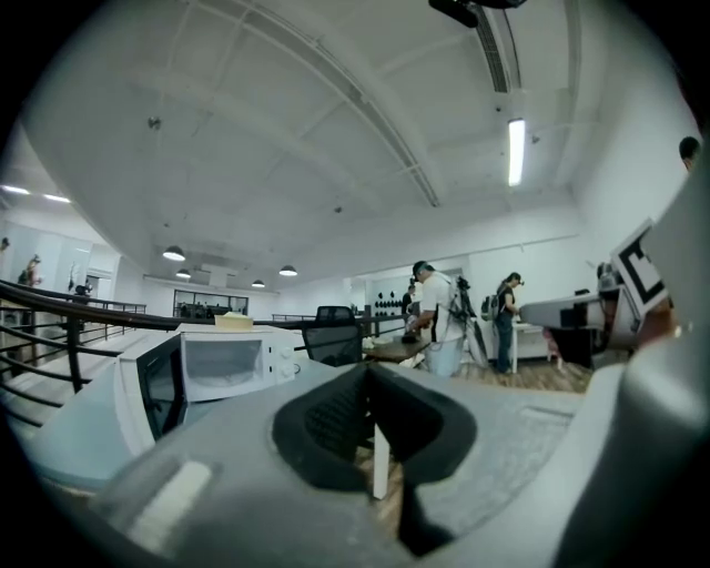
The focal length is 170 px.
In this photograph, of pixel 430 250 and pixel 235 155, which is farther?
pixel 430 250

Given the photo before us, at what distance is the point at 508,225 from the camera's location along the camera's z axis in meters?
2.540

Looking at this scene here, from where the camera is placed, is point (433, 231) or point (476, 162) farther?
point (433, 231)

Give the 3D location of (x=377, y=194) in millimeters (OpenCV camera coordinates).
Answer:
(330, -1871, 3396)

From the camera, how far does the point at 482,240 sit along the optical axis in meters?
2.834

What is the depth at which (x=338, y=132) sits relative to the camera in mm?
1961

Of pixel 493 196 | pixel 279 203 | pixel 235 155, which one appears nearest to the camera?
pixel 235 155

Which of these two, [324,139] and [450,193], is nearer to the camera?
[324,139]

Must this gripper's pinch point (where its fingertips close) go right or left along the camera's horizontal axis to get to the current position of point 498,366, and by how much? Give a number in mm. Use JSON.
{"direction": "right", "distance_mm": 2222}

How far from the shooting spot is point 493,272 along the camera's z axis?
2.721 m

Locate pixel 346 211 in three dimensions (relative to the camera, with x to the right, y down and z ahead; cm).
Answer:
(-38.4, -169.8, 390.2)

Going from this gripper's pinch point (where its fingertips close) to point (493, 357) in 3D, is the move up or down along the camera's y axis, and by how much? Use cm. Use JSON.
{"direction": "down", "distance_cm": 138.4}

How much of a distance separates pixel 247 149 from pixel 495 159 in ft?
13.343

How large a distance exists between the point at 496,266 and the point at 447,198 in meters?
1.754

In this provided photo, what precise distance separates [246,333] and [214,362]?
305mm

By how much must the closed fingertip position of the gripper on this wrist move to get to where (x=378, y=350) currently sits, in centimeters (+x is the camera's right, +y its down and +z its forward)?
(14.2, 58.2, 136.0)

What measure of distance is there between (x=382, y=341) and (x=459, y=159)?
120.49 inches

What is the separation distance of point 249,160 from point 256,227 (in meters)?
2.315

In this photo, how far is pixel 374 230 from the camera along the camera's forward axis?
4.170 metres

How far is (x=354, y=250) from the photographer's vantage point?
4.457 metres

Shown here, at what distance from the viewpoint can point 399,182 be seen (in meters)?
3.001

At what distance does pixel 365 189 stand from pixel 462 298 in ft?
9.409

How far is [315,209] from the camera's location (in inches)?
147.10

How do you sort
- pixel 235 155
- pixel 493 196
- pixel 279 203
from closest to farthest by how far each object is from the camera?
pixel 235 155
pixel 493 196
pixel 279 203

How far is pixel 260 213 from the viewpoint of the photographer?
11.832 feet

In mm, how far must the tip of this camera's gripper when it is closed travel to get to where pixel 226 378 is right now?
762

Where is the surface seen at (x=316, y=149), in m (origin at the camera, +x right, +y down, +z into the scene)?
(-0.728, -2.102, 2.224)
